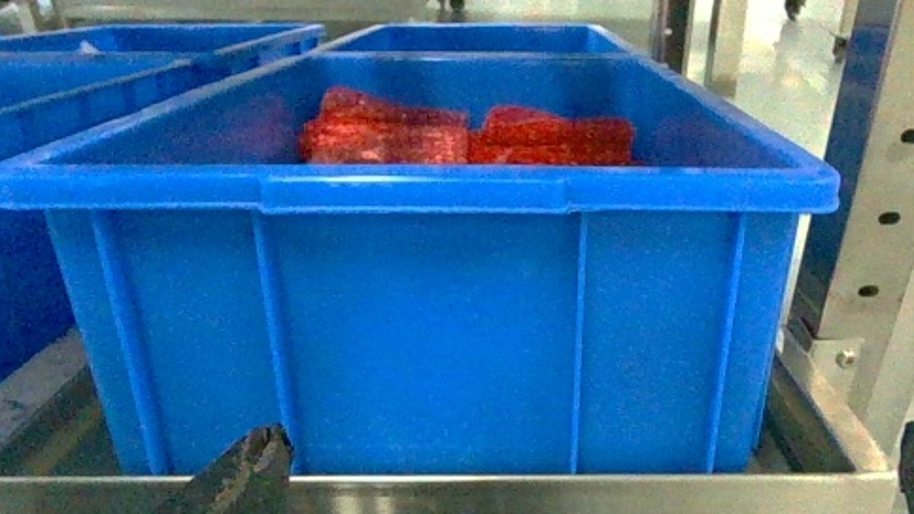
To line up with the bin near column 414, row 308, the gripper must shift left.
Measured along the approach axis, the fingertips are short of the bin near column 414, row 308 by 8 in.
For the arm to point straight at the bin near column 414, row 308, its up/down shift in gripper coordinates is 4 in down.
